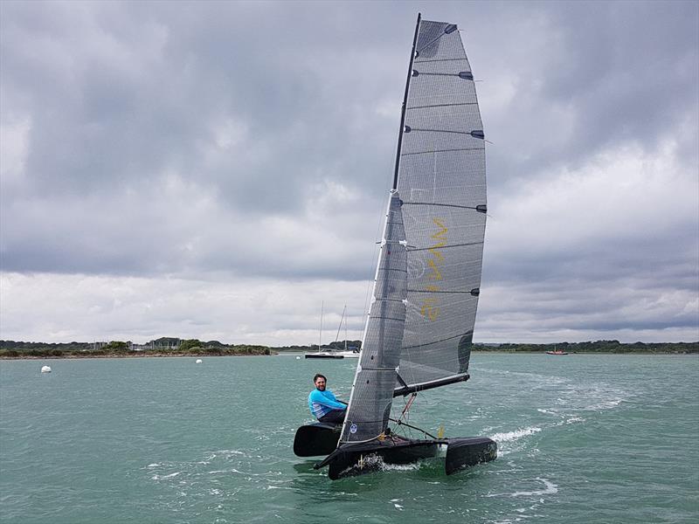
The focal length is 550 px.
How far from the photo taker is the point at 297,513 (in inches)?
447

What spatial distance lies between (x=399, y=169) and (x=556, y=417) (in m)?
16.3

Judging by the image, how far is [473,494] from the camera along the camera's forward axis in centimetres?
1268

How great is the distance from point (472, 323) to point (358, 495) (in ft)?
19.7

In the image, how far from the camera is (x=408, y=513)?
446 inches

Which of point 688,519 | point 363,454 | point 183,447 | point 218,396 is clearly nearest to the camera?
point 688,519

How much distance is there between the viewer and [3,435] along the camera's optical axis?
22.0m

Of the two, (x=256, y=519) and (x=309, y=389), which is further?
(x=309, y=389)

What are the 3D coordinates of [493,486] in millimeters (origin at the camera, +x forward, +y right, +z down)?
(13320, 3492, 5466)

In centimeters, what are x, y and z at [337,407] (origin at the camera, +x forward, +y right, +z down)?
(1539, -33, 408)

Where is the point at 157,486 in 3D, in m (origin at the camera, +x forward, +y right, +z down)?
(13.65, -4.77, 5.60)

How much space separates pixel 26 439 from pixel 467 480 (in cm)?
1685

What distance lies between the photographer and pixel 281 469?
15086 millimetres

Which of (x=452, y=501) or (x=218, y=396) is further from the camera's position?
(x=218, y=396)

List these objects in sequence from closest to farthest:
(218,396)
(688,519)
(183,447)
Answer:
(688,519) < (183,447) < (218,396)

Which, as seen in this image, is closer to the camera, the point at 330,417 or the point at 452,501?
the point at 452,501

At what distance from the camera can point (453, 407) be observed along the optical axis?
92.8 feet

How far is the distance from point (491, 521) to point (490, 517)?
256 millimetres

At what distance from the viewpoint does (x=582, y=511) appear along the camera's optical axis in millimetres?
11555

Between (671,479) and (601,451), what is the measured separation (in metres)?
3.61

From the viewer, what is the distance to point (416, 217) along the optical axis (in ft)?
48.8

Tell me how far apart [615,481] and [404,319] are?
6693 mm

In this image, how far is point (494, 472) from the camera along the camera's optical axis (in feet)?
48.0
